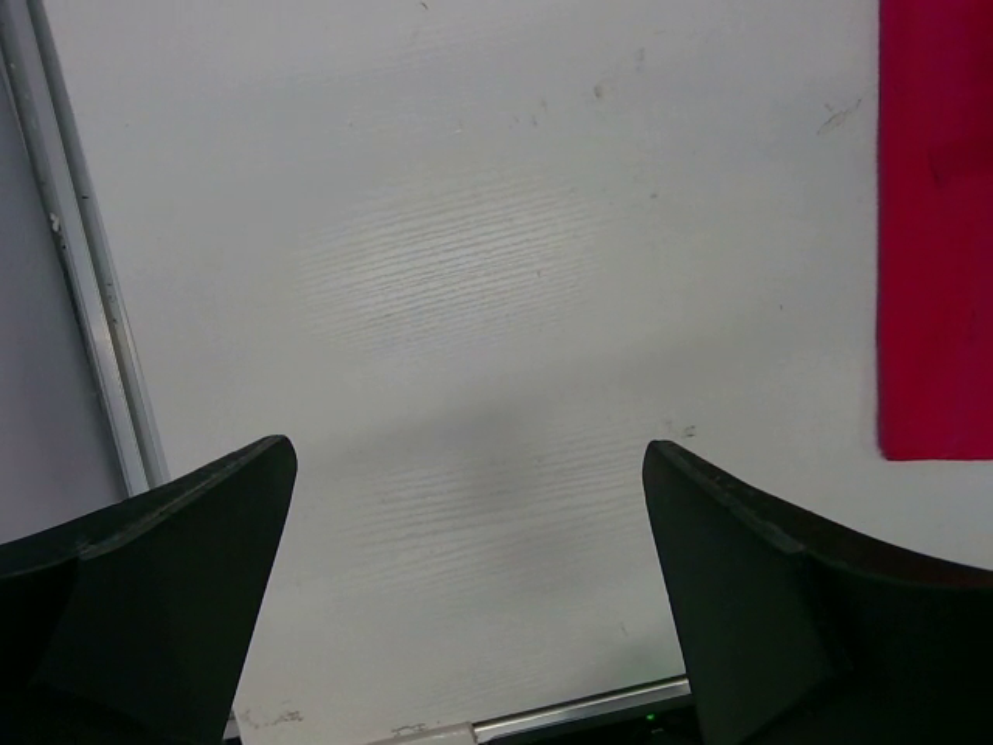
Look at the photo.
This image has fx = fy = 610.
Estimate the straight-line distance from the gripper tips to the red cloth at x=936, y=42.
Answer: Right now, the red cloth at x=936, y=42 is 0.356 meters from the gripper tips.
